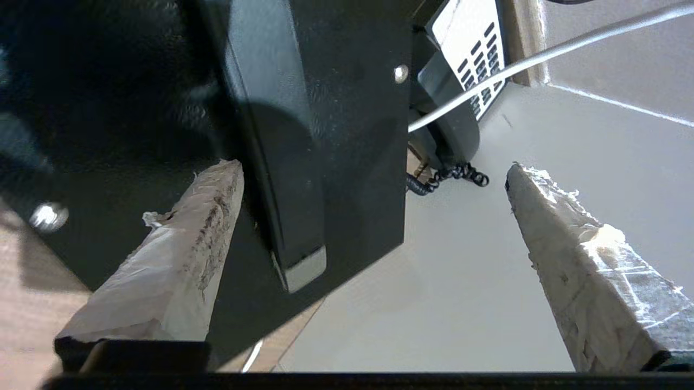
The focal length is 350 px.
What's the spatial distance between the surface at [570, 34] and the surface at [427, 58]? Measure in centimeters. -> The distance is about 18.1 centimetres.
what depth is the surface at [427, 58] at
Measure in centimeters. -> It's 27.9 centimetres away.
Can you tell how far the surface at [424, 212] is from the camera? Measure in centimeters. -> It's about 47.6 centimetres away.
What's the z-distance of the surface at [570, 34] from the camera? Measure in centimeters. -> I'd say 34.8 centimetres.
What depth would a depth sensor at the camera report for the surface at [283, 135]? Measure in centimeters. -> Its depth is about 13.4 centimetres.
